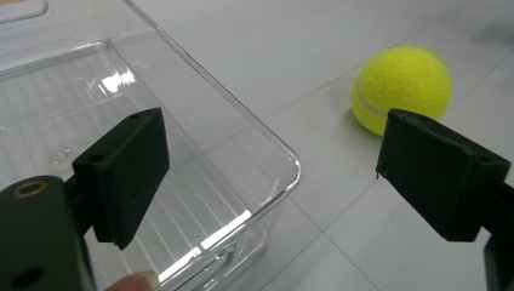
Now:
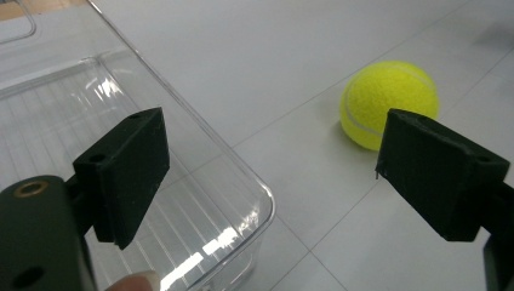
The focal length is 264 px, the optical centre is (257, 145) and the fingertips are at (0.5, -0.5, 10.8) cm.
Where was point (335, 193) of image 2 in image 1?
[346, 177]
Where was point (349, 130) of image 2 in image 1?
[361, 115]
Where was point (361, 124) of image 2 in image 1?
[374, 108]
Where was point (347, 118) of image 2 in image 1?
[359, 103]
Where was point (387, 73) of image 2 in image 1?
[401, 57]
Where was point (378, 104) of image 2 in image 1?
[392, 87]
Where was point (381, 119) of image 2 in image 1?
[394, 102]
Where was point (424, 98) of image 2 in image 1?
[439, 82]
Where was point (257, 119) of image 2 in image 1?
[268, 104]
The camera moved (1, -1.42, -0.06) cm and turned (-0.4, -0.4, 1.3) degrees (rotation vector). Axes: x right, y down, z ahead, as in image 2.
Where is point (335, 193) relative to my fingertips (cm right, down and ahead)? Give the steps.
Same point in image 1: (346, 177)
Lens distortion: small
Corrected for the turn = (346, 177) rotated by (0.4, 0.4, -1.3) degrees = (349, 173)
Parallax in y = 173 − 193 = -20 px
Pixels from centre = 173 − 145 = 28 px
Depth = (focal length × move down − pixels from centre × move ahead) ÷ parallax = (264 × (-1.42) − 28 × (-0.06)) ÷ (-20) = (-374.88 − (-1.68)) ÷ (-20) = -373.2 ÷ (-20) = 18.7 cm
Right of the camera = (x − centre x) × depth ÷ focal length = (335 − 257) × 18.7 ÷ 264 = 5.5 cm
Down from the camera = (y − centre y) × depth ÷ focal length = (193 − 145) × 18.7 ÷ 264 = 3.4 cm
From the fingertips = (right, down, depth) − fingertips = (5.5, 3.4, 18.7) − (0.5, -0.5, 10.8) = (5.0, 3.9, 7.9) cm
Would the fingertips close on that exact spot? no
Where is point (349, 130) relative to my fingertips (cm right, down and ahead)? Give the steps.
Same point in image 1: (361, 115)
Lens distortion: small
Corrected for the turn = (361, 115) rotated by (0.4, 0.4, -1.3) degrees = (362, 111)
Parallax in y = 111 − 130 = -19 px
Pixels from centre = 111 − 145 = -34 px
Depth = (focal length × move down − pixels from centre × move ahead) ÷ parallax = (264 × (-1.42) − (-34) × (-0.06)) ÷ (-19) = (-374.88 − 2.04) ÷ (-19) = -376.92 ÷ (-19) = 19.8 cm
Right of the camera = (x − centre x) × depth ÷ focal length = (349 − 257) × 19.8 ÷ 264 = 6.9 cm
Down from the camera = (y − centre y) × depth ÷ focal length = (130 − 145) × 19.8 ÷ 264 = -1.1 cm
From the fingertips = (right, down, depth) − fingertips = (6.9, -1.1, 19.8) − (0.5, -0.5, 10.8) = (6.4, -0.6, 9.0) cm
Would the fingertips close on that exact spot? no
